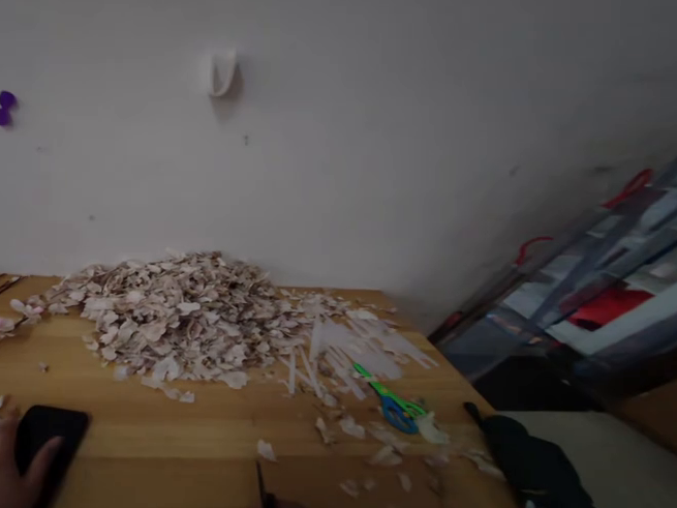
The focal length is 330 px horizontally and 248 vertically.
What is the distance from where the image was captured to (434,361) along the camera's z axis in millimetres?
698

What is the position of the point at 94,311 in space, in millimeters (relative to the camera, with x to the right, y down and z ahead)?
(-383, 128, 441)

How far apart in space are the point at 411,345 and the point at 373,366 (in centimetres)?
11.9

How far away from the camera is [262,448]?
404 mm

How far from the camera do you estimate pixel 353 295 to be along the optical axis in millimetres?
820

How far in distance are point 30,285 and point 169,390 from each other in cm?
39.9

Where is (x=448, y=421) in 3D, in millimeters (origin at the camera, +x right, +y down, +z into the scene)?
(140, 318, 581)

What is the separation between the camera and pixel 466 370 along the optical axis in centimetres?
145.2

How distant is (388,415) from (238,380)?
0.216 meters

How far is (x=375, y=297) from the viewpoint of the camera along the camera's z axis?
846 mm

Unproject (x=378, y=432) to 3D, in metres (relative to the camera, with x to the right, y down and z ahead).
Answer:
(0.048, 0.319, 0.505)

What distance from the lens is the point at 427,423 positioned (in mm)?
542

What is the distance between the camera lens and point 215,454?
0.366 meters

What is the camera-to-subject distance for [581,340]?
6.969ft

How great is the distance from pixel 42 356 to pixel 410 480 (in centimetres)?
52.7

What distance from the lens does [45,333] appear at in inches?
15.61
